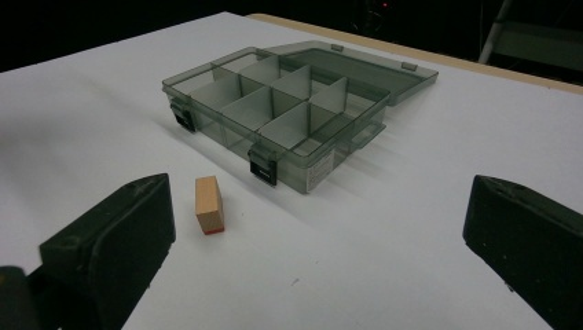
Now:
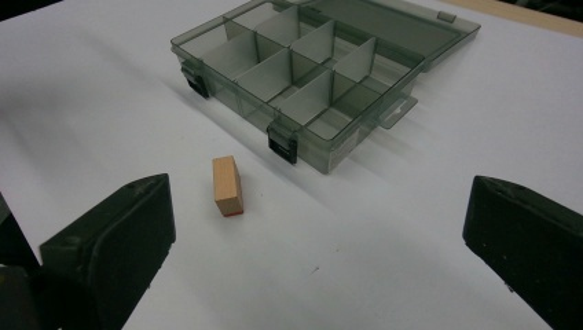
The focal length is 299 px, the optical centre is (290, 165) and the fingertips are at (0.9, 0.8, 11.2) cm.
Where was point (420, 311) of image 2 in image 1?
[401, 317]
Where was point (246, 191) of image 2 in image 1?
[228, 211]
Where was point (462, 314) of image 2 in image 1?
[443, 319]
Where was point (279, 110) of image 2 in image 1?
[259, 133]
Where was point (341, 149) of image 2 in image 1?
[318, 168]
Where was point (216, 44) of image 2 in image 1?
[204, 84]
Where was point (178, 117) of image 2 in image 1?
[164, 148]
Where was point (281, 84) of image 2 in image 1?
[263, 119]
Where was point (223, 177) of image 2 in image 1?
[205, 194]
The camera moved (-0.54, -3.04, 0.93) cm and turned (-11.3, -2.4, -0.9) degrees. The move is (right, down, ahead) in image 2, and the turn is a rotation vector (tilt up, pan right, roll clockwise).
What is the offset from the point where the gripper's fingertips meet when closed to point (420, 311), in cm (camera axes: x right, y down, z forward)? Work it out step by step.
Same point in image 1: (401, 317)
Lens distortion: small
Corrected for the turn = (401, 317) rotated by (11.3, 2.4, 0.9) degrees = (405, 252)
Shift in y = 252 − 311 = -59 px
Pixels from centre = 252 − 165 = 87 px
Depth = (focal length × move down − pixels from centre × move ahead) / shift = (299 × (-3.04) − 87 × 0.93) / (-59) = (-908.96 − 80.91) / (-59) = -989.87 / (-59) = 16.8 cm
Right of the camera = (x − centre x) × depth / focal length = (420 − 290) × 16.8 / 299 = 7.3 cm
Down from the camera = (y − centre y) × depth / focal length = (311 − 165) × 16.8 / 299 = 8.2 cm
Offset = (right, down, depth) − fingertips = (7.3, 8.2, 16.8) − (0.9, 0.8, 11.2) = (6.4, 7.4, 5.6) cm
If I closed now, would that point be between the fingertips? no
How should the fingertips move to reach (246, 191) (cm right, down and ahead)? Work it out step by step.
Same point in image 1: (228, 211)
Lens distortion: small
Corrected for the turn = (228, 211) rotated by (11.3, 2.4, 0.9) degrees = (241, 151)
Shift in y = 151 − 191 = -40 px
Pixels from centre = 151 − 165 = -14 px
Depth = (focal length × move down − pixels from centre × move ahead) / shift = (299 × (-3.04) − (-14) × 0.93) / (-40) = (-908.96 − (-13.02)) / (-40) = -895.94 / (-40) = 22.4 cm
Right of the camera = (x − centre x) × depth / focal length = (246 − 290) × 22.4 / 299 = -3.3 cm
Down from the camera = (y − centre y) × depth / focal length = (191 − 165) × 22.4 / 299 = 1.9 cm
Offset = (right, down, depth) − fingertips = (-3.3, 1.9, 22.4) − (0.9, 0.8, 11.2) = (-4.2, 1.1, 11.2) cm
If I closed now, would that point be between the fingertips? no
